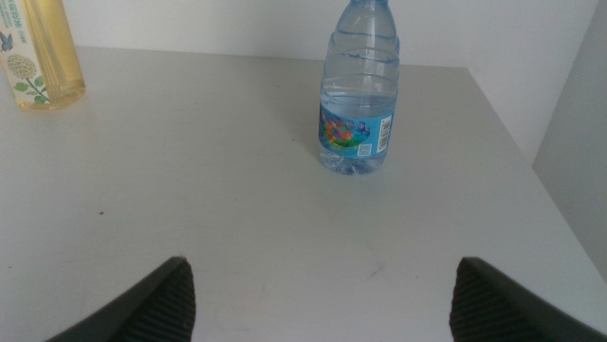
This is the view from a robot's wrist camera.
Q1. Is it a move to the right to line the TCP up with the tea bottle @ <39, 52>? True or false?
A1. False

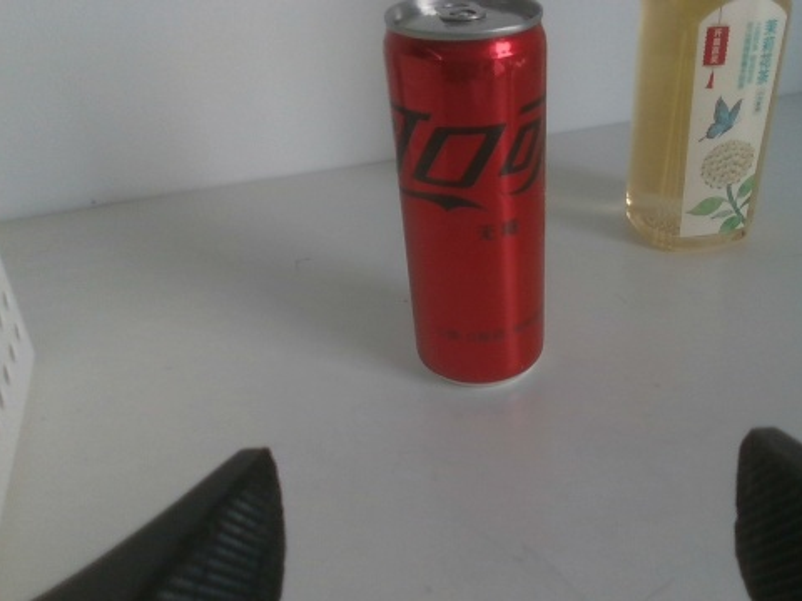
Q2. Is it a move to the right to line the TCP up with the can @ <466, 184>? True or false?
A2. False

